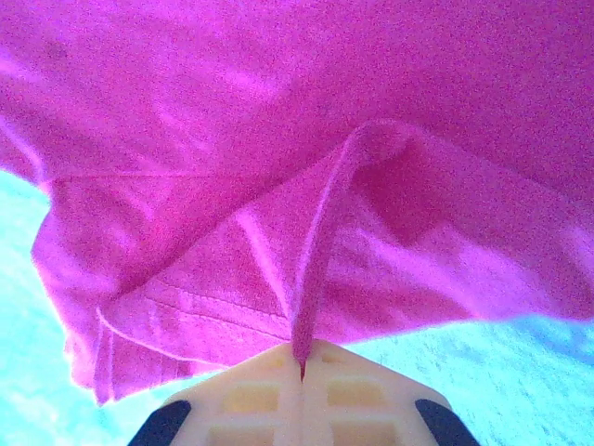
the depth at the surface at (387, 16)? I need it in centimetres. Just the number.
9.9

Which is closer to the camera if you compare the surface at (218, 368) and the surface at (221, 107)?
surface at (221, 107)

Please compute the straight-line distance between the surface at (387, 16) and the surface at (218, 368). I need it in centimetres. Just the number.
13.5

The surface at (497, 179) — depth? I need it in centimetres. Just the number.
10.1

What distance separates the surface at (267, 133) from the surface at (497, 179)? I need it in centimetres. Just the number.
6.9

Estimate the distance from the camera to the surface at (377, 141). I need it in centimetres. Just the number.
10.6

